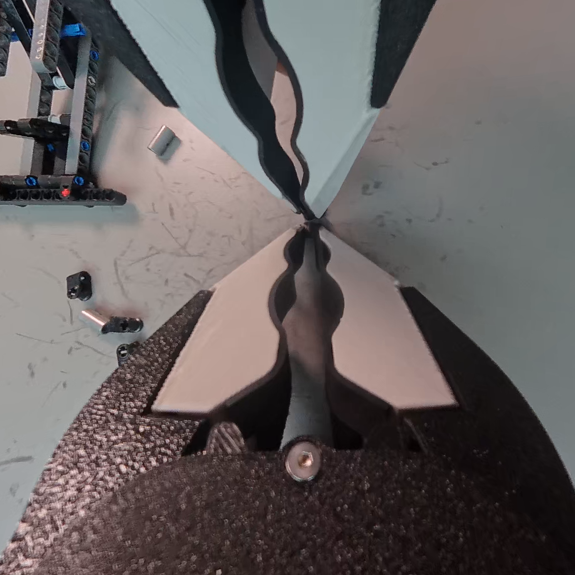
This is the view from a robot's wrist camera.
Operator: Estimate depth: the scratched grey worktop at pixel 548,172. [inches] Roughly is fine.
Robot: Roughly 5 in.
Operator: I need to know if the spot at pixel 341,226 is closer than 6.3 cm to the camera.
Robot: no
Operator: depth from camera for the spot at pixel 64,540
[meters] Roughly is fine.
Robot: I'd say 0.05 m.
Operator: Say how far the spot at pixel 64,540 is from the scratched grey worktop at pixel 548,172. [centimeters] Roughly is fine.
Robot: About 19 cm.
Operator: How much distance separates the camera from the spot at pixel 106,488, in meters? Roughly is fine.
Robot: Depth: 0.06 m.
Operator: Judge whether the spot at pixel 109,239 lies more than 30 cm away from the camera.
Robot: no
